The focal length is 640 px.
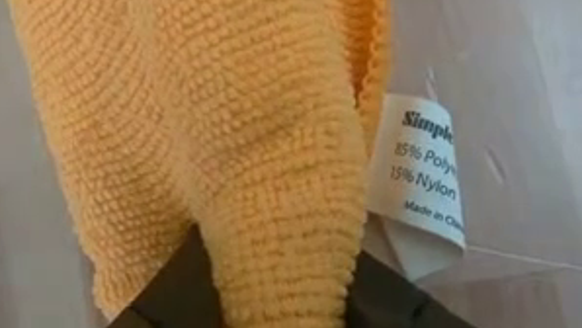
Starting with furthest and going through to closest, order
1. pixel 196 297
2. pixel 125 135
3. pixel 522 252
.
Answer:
pixel 522 252, pixel 125 135, pixel 196 297

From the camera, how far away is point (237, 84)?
0.089 metres

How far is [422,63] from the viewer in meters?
0.127

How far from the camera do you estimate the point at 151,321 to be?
6.9 centimetres

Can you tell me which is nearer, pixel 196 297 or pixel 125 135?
pixel 196 297

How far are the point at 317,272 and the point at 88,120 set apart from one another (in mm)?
45

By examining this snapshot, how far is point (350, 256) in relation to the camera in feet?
0.285

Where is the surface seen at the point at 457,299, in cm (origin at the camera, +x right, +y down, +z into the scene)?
(3.0, 2.5, 12.3)

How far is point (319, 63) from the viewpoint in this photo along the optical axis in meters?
0.093

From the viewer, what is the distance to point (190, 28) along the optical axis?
0.089m

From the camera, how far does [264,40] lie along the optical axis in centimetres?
9.0

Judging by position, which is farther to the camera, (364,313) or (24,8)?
(24,8)

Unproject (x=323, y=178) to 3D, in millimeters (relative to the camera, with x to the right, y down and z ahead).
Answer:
(4, 2, 88)

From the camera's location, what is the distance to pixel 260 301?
80 millimetres

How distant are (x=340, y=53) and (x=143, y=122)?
0.032m
